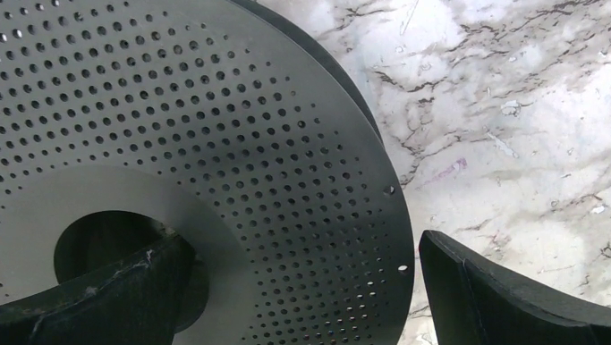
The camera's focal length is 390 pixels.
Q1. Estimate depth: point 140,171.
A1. Around 12.2 centimeters

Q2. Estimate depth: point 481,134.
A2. Around 17.6 centimeters

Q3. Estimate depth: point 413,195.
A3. Around 19.0 centimeters

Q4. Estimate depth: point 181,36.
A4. Around 10.6 centimeters

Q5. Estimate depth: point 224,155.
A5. Around 11.8 centimeters

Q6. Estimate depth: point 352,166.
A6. Around 11.6 centimeters

